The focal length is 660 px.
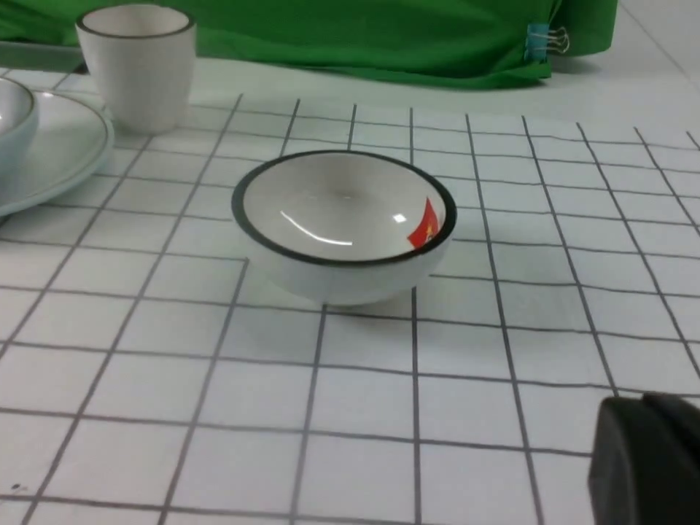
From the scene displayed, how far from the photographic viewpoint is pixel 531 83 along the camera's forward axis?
62.9 centimetres

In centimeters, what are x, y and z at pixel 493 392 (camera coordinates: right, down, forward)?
(6.8, 6.2, 30.8)

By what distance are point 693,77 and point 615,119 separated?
0.173 m

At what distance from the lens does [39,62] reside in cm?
59.0

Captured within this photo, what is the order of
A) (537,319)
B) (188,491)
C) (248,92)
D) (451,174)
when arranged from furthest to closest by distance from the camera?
(248,92), (451,174), (537,319), (188,491)

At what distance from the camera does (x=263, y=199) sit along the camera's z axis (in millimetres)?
356

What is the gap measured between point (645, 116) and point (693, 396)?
0.356 metres

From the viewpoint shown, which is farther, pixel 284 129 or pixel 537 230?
pixel 284 129

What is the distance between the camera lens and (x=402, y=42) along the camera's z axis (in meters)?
0.616

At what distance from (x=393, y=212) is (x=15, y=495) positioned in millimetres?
227

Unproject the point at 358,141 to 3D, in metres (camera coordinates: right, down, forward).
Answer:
(0.007, -0.093, 0.513)

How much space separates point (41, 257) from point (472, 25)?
41.9 centimetres

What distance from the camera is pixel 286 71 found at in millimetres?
617

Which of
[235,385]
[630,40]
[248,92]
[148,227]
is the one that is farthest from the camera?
[630,40]

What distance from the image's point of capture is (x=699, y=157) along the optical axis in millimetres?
523

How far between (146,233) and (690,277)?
0.328 meters

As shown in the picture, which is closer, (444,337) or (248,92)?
(444,337)

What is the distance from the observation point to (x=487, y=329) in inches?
13.57

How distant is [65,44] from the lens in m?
0.628

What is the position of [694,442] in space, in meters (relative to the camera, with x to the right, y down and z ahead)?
(0.051, 0.027, 0.094)

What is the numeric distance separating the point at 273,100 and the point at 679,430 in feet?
1.657

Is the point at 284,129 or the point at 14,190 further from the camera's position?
the point at 284,129

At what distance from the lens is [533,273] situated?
38.7cm
